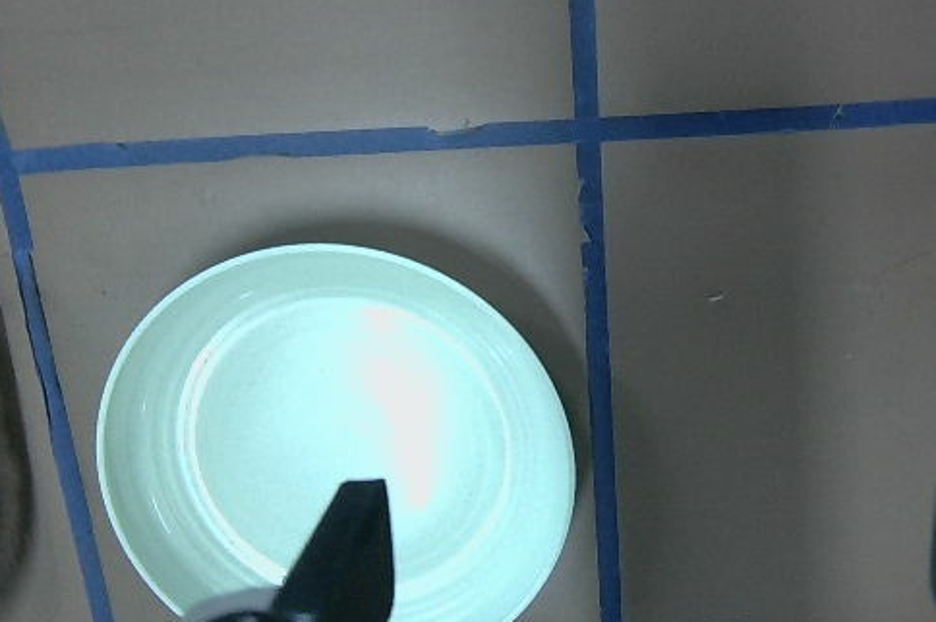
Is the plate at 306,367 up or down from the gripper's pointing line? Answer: Go down.
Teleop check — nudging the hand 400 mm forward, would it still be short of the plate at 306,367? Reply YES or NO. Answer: NO
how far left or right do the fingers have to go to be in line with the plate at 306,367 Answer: Close to 13.8 cm left.
